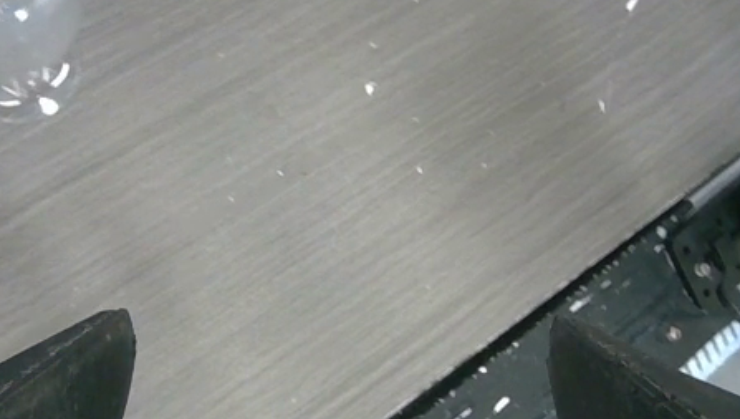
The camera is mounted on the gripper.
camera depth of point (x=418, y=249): 18.7 in
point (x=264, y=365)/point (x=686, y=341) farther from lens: Point (x=686, y=341)
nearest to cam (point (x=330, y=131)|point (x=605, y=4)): Point (x=330, y=131)
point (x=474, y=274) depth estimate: 19.3 in
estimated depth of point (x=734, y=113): 23.1 in
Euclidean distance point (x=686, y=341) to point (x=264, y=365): 13.2 in
